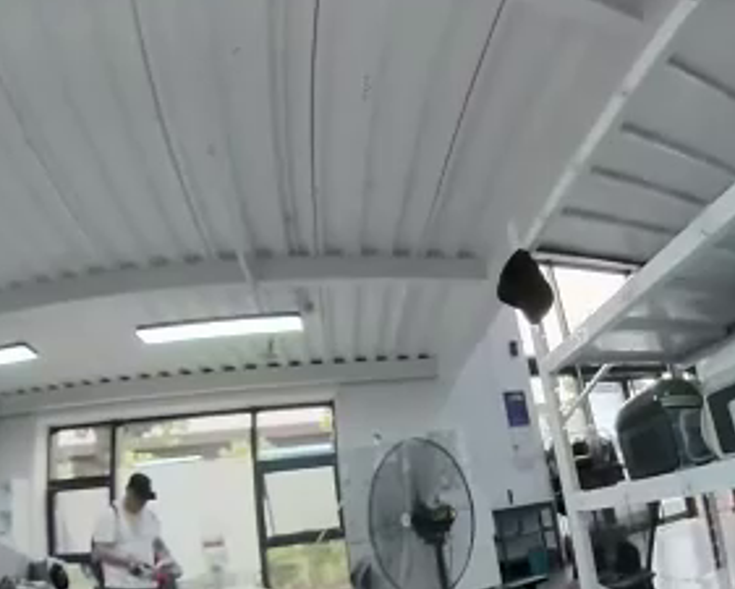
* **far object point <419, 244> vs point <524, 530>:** point <524, 530>
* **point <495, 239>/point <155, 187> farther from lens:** point <495, 239>
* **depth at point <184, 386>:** 4.42 m
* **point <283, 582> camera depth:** 3.52 m
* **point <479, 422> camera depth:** 4.38 m
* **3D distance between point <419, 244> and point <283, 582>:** 3.58 m
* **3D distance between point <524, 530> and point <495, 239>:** 3.14 m
